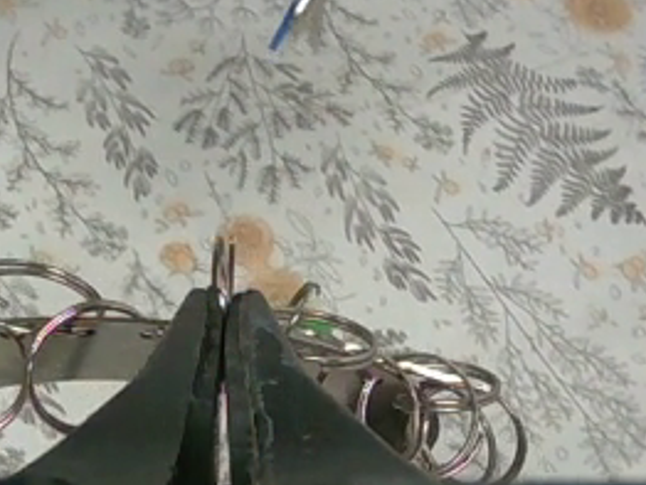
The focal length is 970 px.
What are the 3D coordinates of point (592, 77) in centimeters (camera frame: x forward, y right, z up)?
(61.7, 16.8, 10.4)

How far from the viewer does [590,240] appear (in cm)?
55.8

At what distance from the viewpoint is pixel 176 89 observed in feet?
1.817

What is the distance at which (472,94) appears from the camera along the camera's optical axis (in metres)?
0.592

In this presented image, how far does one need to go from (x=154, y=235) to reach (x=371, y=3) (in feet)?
0.716

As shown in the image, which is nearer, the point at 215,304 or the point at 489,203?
the point at 215,304

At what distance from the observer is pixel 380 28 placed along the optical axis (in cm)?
60.4

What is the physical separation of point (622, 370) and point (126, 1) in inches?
13.90

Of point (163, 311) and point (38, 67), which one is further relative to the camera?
point (38, 67)

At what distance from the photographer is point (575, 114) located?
1.968 feet

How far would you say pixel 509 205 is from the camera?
0.558m

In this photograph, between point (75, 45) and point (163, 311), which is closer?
point (163, 311)

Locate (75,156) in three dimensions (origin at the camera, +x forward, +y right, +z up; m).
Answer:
(0.521, -0.137, 0.048)

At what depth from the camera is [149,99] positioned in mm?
546

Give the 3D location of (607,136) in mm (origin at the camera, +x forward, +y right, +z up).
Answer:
(597, 170, 65)

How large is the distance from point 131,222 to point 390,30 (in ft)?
0.695

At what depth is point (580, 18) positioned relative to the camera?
25.21 inches

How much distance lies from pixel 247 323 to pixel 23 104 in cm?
44.3

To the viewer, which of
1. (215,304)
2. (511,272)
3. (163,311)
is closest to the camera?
(215,304)

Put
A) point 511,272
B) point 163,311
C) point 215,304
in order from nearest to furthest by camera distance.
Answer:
point 215,304 < point 163,311 < point 511,272

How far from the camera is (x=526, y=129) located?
1.926 ft

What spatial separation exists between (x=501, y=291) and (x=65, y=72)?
10.81 inches

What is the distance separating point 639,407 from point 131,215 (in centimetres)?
28.1
